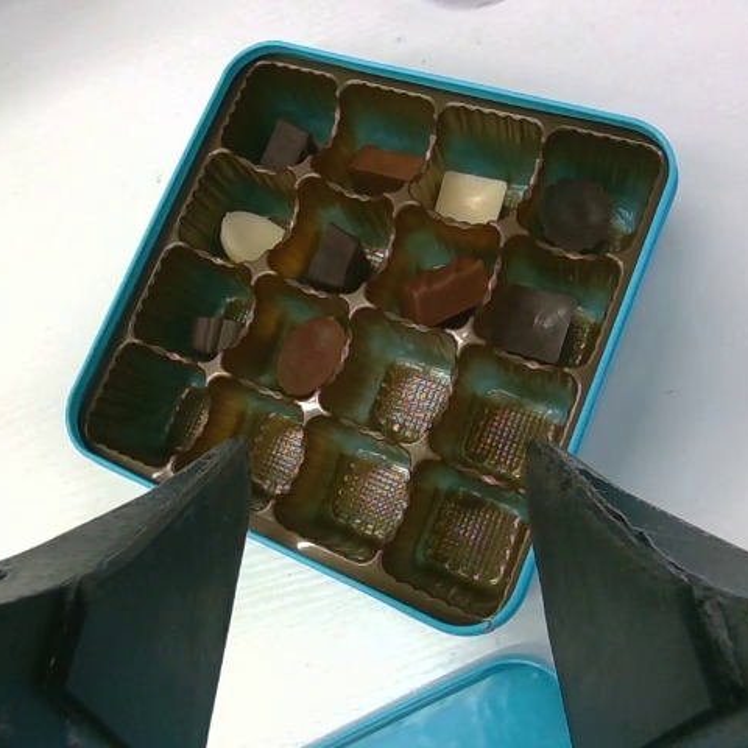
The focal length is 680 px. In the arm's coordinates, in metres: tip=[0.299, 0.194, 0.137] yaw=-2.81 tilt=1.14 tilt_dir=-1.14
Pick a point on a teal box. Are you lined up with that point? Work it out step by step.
Teal box: at (402, 515)
Going straight down, the gripper lands at: (451, 492)
Gap right in the picture ≈ -0.014 m
Gap up in the picture ≈ -0.010 m
Picture right, in the arm's axes = (cos(yaw), sin(yaw)) = (cos(-2.81), sin(-2.81)) = (-0.946, -0.326)
Picture up, in the arm's axes = (-sin(yaw), cos(yaw)) = (0.326, -0.946)
Move = gap right × picture right + gap up × picture up = -0.014 × (-0.946, -0.326) + (-0.010) × (0.326, -0.946) = (0.010, 0.014) m
Goal = tip + move = (0.299, 0.194) + (0.010, 0.014) = (0.309, 0.208) m
Distance to move = √(0.010² + 0.014²) = 0.017 m
Lined up (within 0.02 m)? 0.017 < 0.02, so yes
